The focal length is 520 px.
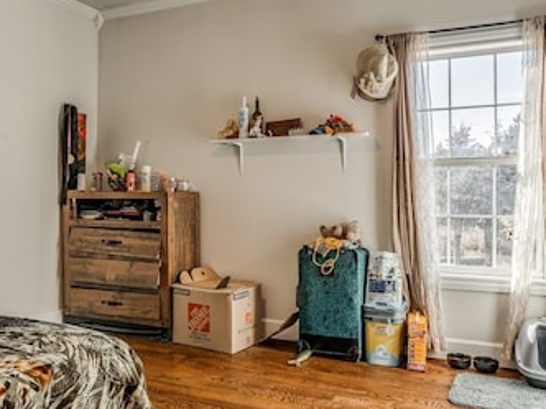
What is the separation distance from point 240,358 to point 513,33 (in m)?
2.77

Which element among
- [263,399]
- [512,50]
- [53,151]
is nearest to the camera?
[263,399]

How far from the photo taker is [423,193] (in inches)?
138

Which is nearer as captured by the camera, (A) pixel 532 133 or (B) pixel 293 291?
(A) pixel 532 133

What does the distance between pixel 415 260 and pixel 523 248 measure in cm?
65

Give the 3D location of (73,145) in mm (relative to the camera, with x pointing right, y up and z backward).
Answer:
(-1668, 493, -4308)

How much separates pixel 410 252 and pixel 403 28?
1.54 meters

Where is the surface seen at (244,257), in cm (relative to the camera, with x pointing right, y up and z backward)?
(-23, -42, -416)

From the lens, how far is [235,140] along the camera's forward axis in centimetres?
402

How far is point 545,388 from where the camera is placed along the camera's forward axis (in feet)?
9.84

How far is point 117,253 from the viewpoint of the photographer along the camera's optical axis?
4052 mm

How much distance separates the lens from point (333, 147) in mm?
3848

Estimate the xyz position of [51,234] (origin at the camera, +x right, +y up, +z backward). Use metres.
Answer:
(-1.81, -0.24, -4.21)

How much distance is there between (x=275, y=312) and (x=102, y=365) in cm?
222

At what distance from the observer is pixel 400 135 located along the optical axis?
3545 mm

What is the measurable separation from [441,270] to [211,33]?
2.55 m

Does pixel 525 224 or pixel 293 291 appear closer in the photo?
pixel 525 224

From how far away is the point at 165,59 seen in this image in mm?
4435

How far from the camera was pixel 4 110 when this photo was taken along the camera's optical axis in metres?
3.78

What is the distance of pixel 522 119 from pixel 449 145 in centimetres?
47

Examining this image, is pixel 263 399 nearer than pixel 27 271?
Yes

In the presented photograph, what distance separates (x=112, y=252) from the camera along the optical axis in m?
4.07

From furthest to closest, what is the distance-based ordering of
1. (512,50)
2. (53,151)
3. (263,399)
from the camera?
1. (53,151)
2. (512,50)
3. (263,399)
